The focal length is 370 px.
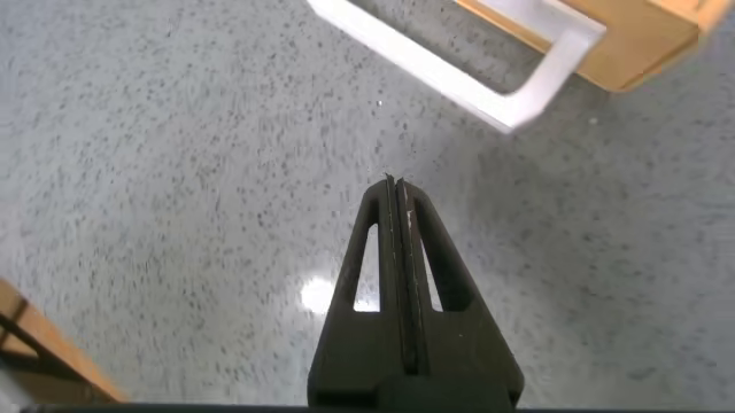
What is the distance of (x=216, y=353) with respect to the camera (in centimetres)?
25.6

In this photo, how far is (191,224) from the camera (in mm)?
262

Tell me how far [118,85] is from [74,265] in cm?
14.1

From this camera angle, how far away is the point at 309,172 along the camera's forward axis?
24.5 centimetres

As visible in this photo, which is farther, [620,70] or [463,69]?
[463,69]

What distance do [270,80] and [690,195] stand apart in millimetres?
260

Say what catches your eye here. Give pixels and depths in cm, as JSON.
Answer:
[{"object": "handle", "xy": [461, 79], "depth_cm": 18.9}]

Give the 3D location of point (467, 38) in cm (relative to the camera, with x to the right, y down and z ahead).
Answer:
(6.3, -10.6, 22.8)

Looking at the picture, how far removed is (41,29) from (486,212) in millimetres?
365

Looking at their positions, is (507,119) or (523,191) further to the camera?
(523,191)

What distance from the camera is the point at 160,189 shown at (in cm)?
26.8

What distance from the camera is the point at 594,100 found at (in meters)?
0.213

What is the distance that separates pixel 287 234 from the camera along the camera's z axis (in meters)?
0.247

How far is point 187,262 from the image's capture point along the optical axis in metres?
0.262

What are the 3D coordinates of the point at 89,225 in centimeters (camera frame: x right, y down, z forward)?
(-20.8, 1.1, 27.9)

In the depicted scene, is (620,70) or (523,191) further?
(523,191)

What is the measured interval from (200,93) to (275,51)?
6.2 centimetres

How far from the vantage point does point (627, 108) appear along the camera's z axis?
209 millimetres
